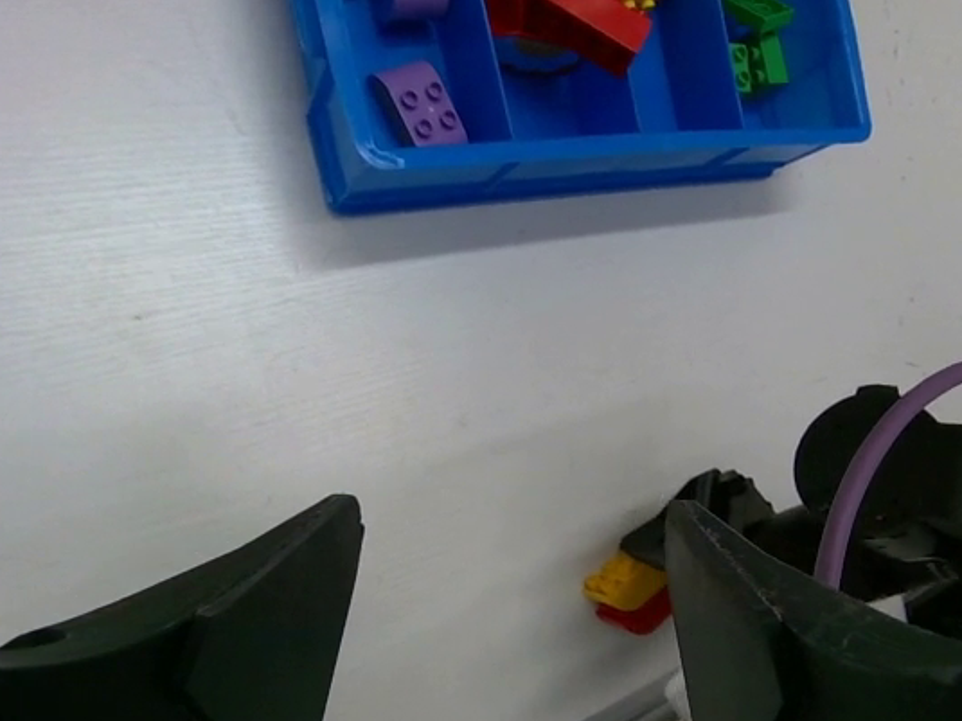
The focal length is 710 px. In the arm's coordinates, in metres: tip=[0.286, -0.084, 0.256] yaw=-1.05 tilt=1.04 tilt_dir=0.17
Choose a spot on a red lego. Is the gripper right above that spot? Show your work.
Red lego: pixel (597, 27)
Where the gripper would land: (288, 493)
Offset right in the image ≈ 0.130 m
Offset up in the image ≈ 0.238 m
Image right, in the arm's axes = (cos(yaw), sin(yaw)) = (cos(-1.05), sin(-1.05)) = (0.498, -0.867)
Image up, in the arm's axes = (-sin(yaw), cos(yaw)) = (0.867, 0.498)
Move = offset right × image right + offset up × image up = 0.130 × (0.498, -0.867) + 0.238 × (0.867, 0.498) = (0.271, 0.006) m
New position = tip + move = (0.286, -0.084) + (0.271, 0.006) = (0.557, -0.078) m
Length of the move = √(0.271² + 0.006²) = 0.271 m
Lined up (within 0.02 m)? 0.271 ≥ 0.02, so no
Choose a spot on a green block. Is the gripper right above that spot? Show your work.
Green block: pixel (741, 69)
Where the gripper would land: (288, 493)
Offset right in the image ≈ 0.274 m
Offset up in the image ≈ 0.280 m
Image right, in the arm's axes = (cos(yaw), sin(yaw)) = (cos(-1.05), sin(-1.05)) = (0.498, -0.867)
Image up, in the arm's axes = (-sin(yaw), cos(yaw)) = (0.867, 0.498)
Move = offset right × image right + offset up × image up = 0.274 × (0.498, -0.867) + 0.280 × (0.867, 0.498) = (0.379, -0.098) m
New position = tip + move = (0.286, -0.084) + (0.379, -0.098) = (0.665, -0.182) m
Length of the move = √(0.379² + (-0.098)²) = 0.391 m
Lined up (within 0.02 m)? 0.391 ≥ 0.02, so no
